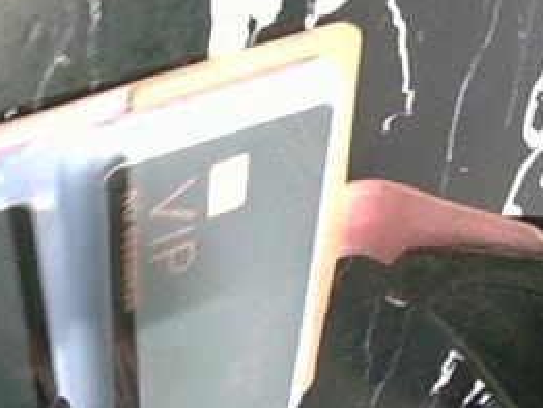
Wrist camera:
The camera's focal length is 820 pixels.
Query: What is the distance between the camera and the spot at pixel (284, 406) (cm)? Roughly is fine. Reply in plain English.
Result: Close to 21 cm.
Query: Which sits in front relative to the camera, the spot at pixel (185, 48) or the spot at pixel (440, 402)? Reply in plain English.
Result: The spot at pixel (185, 48) is closer.
Query: Does the camera see the spot at pixel (40, 255) at a greater distance than the spot at pixel (343, 36)?
Result: no
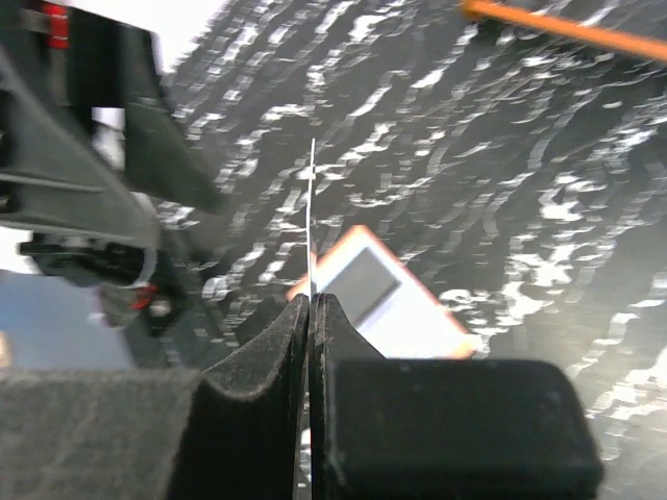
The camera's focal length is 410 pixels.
Query: What is the distance between the camera and the spot at pixel (289, 216) (cm)? Roughly is fine. Reply in plain English.
Result: Close to 46 cm.
Query: Which sits in front relative to the camera, the spot at pixel (112, 56) or the spot at pixel (276, 419)? Reply in plain English.
Result: The spot at pixel (276, 419) is closer.
Query: Does the camera see the spot at pixel (10, 363) at a greater distance than the spot at pixel (155, 460)?
Result: yes
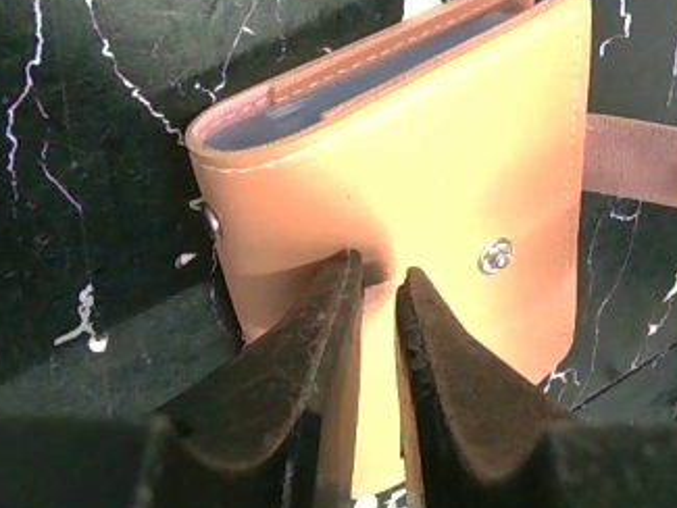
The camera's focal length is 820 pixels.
Query: What is the distance between the camera and the spot at pixel (465, 100) (cm)? Roughly is fine. Reply in plain English.
Result: Close to 14 cm.
Query: Which sits in front relative to the camera, the spot at pixel (423, 325) or the spot at pixel (469, 9)? Reply in plain English.
Result: The spot at pixel (423, 325) is closer.
Query: Does the camera see the spot at pixel (546, 332) at a greater distance than the spot at pixel (51, 5)?
Result: yes
